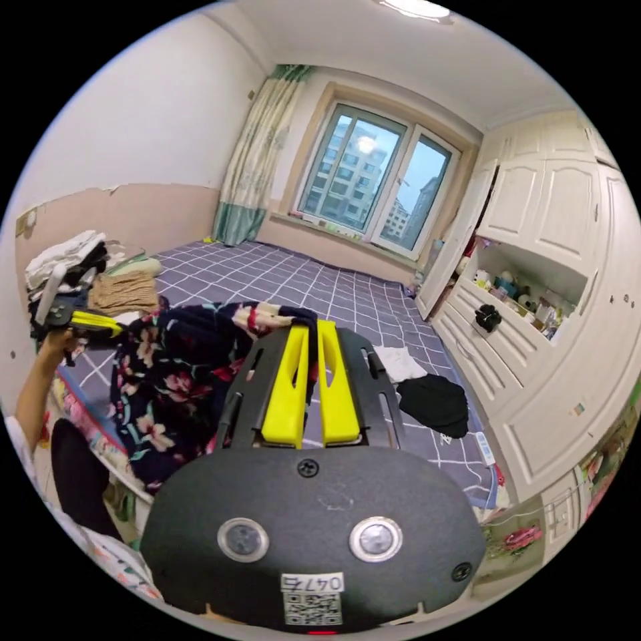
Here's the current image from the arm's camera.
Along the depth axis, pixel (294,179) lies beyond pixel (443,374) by two feet.
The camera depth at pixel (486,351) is three feet.
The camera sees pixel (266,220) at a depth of seven feet.
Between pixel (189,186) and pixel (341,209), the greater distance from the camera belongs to pixel (341,209).
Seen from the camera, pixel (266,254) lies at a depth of six feet.
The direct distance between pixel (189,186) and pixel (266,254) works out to four feet.
